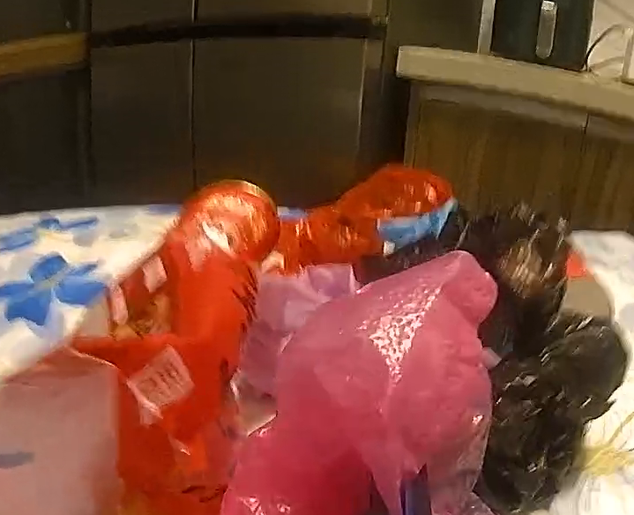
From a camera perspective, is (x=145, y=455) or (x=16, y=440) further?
(x=145, y=455)

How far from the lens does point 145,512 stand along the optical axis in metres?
0.130

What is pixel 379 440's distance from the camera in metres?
0.097

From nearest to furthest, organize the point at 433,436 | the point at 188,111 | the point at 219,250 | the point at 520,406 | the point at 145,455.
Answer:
the point at 433,436, the point at 145,455, the point at 520,406, the point at 219,250, the point at 188,111

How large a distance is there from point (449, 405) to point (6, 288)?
1.131 ft

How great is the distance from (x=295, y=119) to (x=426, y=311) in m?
0.855

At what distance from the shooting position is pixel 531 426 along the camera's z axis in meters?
0.161

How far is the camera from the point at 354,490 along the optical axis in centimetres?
10.1

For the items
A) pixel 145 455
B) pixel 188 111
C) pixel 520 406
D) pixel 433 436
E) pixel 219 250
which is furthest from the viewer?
pixel 188 111

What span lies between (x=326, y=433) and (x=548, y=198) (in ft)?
2.887

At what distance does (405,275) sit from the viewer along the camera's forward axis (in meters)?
0.118

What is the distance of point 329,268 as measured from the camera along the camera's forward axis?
0.918 feet

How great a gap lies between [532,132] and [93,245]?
0.722 m

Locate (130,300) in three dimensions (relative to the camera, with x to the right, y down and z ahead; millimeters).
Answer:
(-78, 15, 219)

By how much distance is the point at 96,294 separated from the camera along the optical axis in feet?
1.106

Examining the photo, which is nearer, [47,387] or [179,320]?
[47,387]

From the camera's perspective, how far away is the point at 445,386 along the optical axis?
10.2cm

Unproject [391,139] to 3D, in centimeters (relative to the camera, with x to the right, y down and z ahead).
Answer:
(13.0, -21.7, 97.8)

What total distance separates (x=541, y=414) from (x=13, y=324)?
0.293 meters

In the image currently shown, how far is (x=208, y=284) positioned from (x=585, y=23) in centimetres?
119.9

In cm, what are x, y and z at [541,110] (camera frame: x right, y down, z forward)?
(36.3, -25.7, 83.7)

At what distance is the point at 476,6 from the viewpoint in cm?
124.3

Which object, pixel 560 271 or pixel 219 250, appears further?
pixel 219 250
